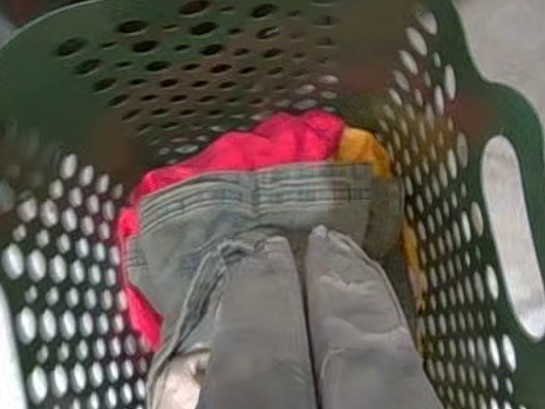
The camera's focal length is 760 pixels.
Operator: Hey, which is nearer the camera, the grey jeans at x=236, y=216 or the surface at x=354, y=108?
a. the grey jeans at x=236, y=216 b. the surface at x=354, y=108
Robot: a.
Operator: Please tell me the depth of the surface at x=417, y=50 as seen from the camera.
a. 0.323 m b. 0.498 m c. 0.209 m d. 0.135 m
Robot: b.
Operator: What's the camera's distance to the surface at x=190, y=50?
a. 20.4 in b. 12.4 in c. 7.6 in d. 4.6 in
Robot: a.
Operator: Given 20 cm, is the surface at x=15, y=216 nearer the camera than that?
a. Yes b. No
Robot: b.
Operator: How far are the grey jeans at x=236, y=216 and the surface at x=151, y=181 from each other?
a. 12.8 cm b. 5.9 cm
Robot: a.
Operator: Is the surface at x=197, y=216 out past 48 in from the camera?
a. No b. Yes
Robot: a.
